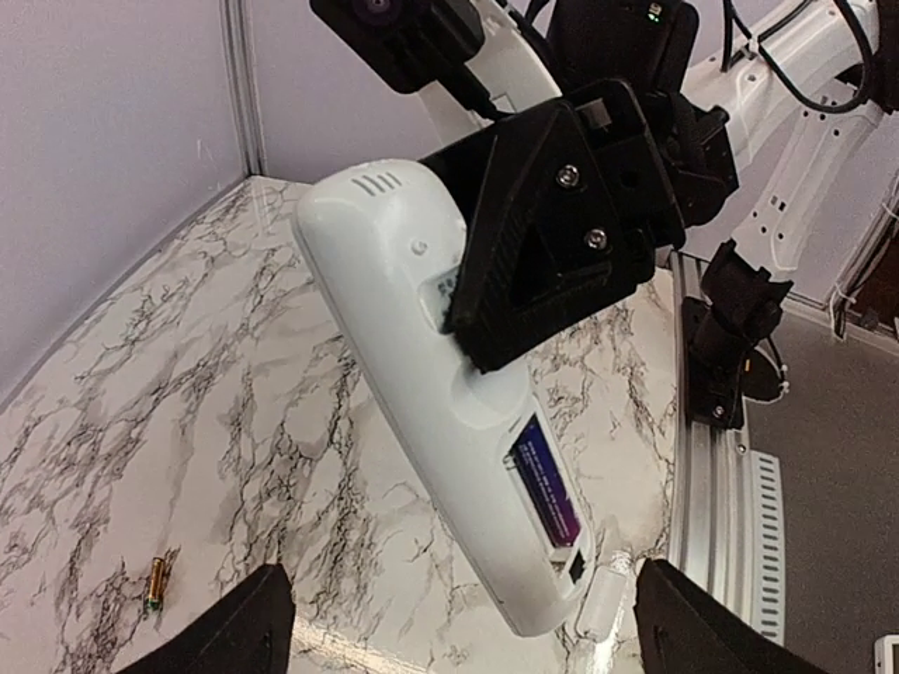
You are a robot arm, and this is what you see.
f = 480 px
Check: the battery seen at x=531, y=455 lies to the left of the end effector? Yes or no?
no
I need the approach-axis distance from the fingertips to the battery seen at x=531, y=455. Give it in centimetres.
3.6
